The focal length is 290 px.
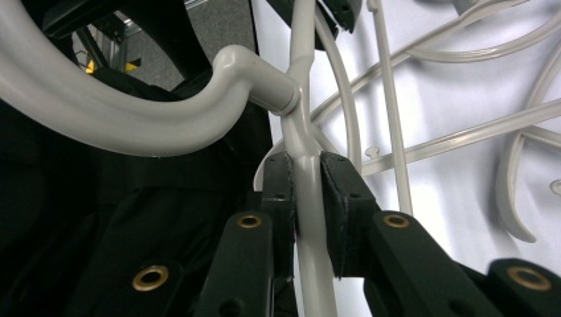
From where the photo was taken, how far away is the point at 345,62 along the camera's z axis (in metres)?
0.257

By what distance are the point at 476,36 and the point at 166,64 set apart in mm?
1337

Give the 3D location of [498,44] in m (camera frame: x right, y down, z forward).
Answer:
(0.168, -0.088, 0.220)

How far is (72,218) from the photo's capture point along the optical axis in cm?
27.7

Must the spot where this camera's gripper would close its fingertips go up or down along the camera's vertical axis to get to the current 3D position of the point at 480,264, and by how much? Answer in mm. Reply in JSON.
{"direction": "down", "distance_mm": 62}

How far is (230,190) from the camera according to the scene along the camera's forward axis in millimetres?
336

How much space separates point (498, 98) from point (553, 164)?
5.6 cm

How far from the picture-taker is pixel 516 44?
0.645ft

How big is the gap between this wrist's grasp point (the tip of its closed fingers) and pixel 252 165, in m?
0.278

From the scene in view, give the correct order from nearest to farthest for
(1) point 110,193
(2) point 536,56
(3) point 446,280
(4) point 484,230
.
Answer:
1. (3) point 446,280
2. (4) point 484,230
3. (2) point 536,56
4. (1) point 110,193

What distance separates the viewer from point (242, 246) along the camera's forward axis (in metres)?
0.062

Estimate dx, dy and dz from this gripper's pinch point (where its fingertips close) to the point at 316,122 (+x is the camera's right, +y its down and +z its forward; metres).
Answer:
(0.022, -0.037, 0.127)

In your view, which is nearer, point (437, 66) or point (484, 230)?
point (484, 230)

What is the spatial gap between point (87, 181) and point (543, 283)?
355 millimetres

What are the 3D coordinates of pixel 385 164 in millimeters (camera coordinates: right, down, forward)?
(72, 4, 196)

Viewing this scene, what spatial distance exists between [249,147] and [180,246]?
157 millimetres

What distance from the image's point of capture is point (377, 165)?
0.197 metres

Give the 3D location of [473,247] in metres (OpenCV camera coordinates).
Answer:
(0.127, 0.059, 0.188)

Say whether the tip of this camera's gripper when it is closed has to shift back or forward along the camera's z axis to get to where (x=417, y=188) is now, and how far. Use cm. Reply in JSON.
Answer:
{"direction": "forward", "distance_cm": 9.6}

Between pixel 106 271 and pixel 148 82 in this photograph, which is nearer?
pixel 106 271

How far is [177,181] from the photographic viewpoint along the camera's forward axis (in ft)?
0.934

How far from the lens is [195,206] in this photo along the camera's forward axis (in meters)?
0.292

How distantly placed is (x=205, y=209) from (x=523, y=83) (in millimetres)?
291

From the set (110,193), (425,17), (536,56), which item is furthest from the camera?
(110,193)

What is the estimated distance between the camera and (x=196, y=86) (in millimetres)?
454

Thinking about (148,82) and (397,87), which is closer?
(397,87)

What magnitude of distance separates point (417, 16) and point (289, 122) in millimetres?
209
